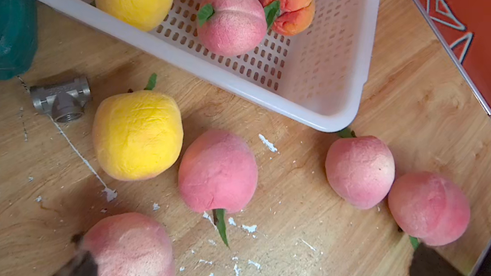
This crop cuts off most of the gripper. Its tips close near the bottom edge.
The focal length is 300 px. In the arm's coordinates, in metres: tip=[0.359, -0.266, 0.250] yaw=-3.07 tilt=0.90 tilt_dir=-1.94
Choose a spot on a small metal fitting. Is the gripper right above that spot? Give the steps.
Small metal fitting: at (59, 100)
Where the gripper would land: (142, 226)
Gap right in the picture: about -0.076 m
Gap up in the picture: about 0.101 m
Picture right, in the arm's axes = (cos(yaw), sin(yaw)) = (cos(-3.07), sin(-3.07)) = (-0.997, -0.072)
Picture up, in the arm's axes = (-sin(yaw), cos(yaw)) = (0.072, -0.997)
Move = gap right * picture right + gap up * picture up = -0.076 * (-0.997, -0.072) + 0.101 * (0.072, -0.997) = (0.083, -0.095) m
Target = tip + move = (0.359, -0.266) + (0.083, -0.095) = (0.442, -0.361) m
Distance to move = sqrt(0.083^2 + (-0.095)^2) = 0.126 m
Lined up (within 0.02 m)? 0.126 >= 0.02, so no
